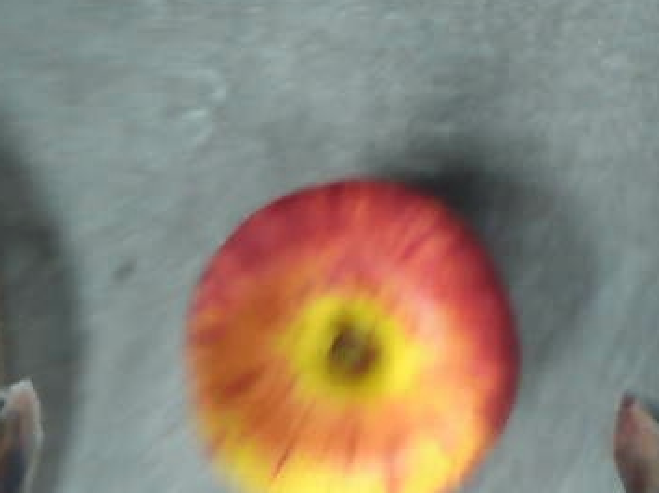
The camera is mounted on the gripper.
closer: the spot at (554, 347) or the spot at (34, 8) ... spot at (554, 347)
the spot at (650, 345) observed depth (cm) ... 20.5
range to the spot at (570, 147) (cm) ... 21.9
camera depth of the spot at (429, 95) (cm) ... 22.9
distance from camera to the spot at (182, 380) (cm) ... 22.7
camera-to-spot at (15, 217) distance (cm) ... 24.6
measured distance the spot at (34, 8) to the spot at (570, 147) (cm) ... 16.6
